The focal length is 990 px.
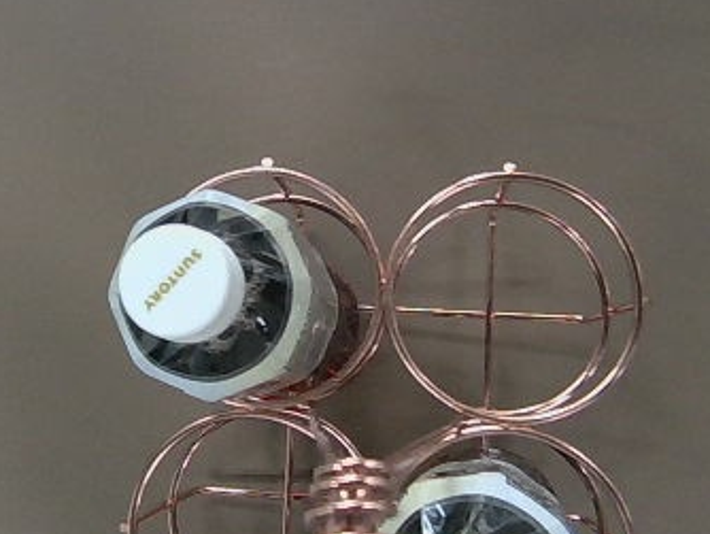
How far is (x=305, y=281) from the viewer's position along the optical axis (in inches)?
11.67

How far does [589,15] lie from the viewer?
48.2 centimetres

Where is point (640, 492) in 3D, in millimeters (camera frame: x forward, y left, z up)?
(469, -130, -103)

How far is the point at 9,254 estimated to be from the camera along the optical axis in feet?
1.527

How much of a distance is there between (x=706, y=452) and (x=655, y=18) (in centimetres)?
20.3

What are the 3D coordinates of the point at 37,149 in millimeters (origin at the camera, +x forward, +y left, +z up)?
(469, 154, 57)

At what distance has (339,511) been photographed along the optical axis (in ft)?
0.898

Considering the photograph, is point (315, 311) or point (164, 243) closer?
point (164, 243)

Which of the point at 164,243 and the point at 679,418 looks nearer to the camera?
the point at 164,243

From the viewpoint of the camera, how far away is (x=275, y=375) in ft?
0.989

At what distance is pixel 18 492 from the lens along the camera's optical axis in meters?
0.459

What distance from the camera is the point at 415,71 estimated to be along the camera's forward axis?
0.477m

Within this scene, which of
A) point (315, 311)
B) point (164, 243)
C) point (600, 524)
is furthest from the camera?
point (600, 524)

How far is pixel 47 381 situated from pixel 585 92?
0.290m

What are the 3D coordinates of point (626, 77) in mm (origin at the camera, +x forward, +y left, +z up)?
(480, -127, 89)

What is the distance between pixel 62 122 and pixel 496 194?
8.32 inches

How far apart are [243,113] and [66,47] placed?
0.093 m

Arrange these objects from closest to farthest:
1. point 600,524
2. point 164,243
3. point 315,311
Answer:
point 164,243 → point 315,311 → point 600,524

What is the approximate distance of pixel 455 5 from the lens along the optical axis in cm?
48.0

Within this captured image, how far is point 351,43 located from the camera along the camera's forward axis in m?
0.477

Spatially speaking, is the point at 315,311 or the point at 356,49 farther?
the point at 356,49

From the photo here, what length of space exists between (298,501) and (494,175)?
17.7cm

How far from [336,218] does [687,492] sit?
0.204 meters
